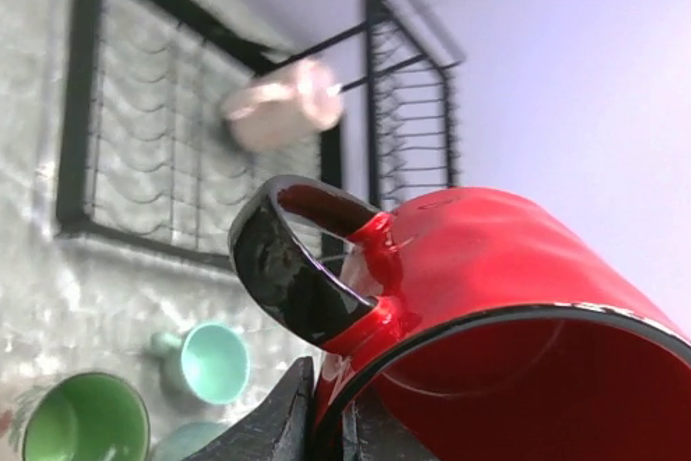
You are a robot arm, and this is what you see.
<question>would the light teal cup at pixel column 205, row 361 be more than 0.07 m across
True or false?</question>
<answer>True</answer>
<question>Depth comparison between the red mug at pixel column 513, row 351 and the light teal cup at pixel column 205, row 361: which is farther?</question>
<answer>The light teal cup</answer>
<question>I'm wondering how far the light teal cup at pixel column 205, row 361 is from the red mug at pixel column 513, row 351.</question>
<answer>501 mm</answer>
